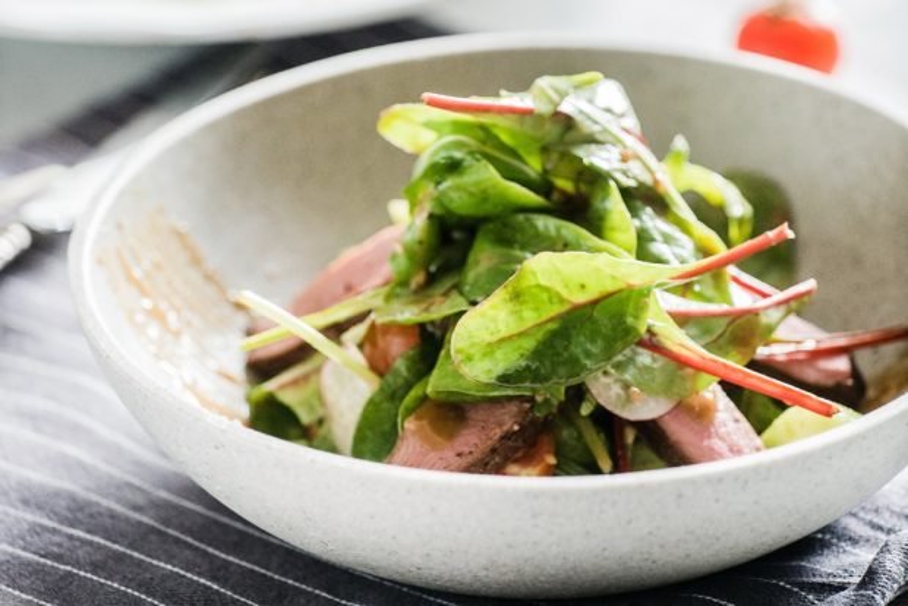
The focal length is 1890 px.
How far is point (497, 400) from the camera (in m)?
0.455
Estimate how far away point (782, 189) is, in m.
0.577
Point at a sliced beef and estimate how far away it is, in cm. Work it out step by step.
Pixel: (466, 436)
Endpoints: (394, 447), (542, 425)
Size in pixels = √((542 − 394)² + (447 − 425)²) = 150 px
Actual size ≈ 3.6 cm
Depth = focal length × actual size / size in pixels = 1890 × 3.6 / 150 = 45.4 cm
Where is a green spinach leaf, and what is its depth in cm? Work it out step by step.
Pixel: (557, 319)
Endpoints: (454, 360), (677, 270)
Size in pixels = √((677 − 454)² + (360 − 270)²) = 240 px
Actual size ≈ 5.6 cm
Depth = focal length × actual size / size in pixels = 1890 × 5.6 / 240 = 44.1 cm
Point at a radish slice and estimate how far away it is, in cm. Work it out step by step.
Pixel: (343, 400)
Endpoints: (344, 347), (344, 454)
Size in pixels = 454 − 347 = 107 px
Actual size ≈ 2.8 cm
Depth = focal length × actual size / size in pixels = 1890 × 2.8 / 107 = 49.5 cm
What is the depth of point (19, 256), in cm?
60.7
